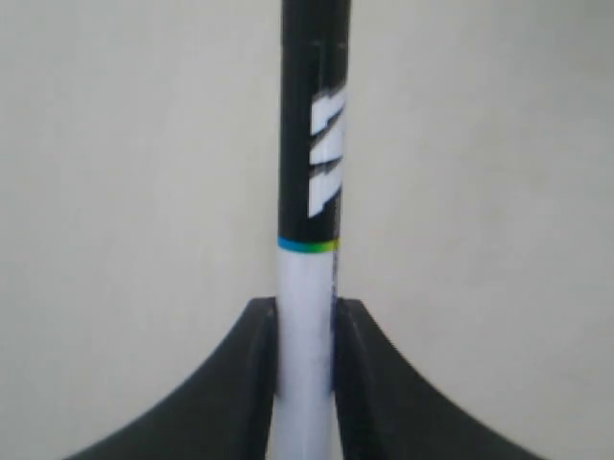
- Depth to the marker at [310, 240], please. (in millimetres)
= 100
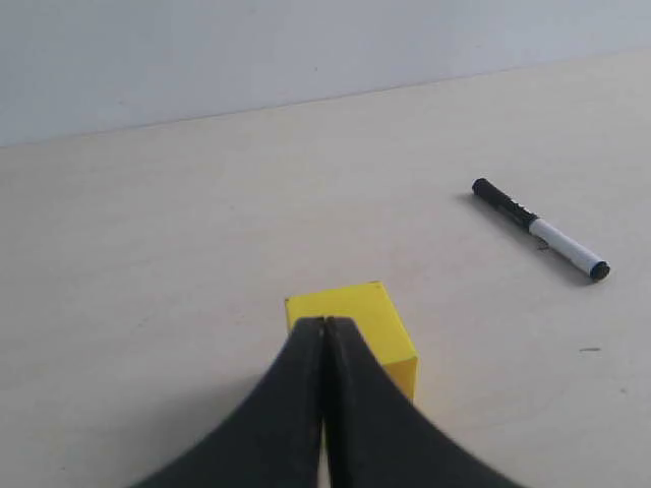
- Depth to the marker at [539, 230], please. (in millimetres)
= 422
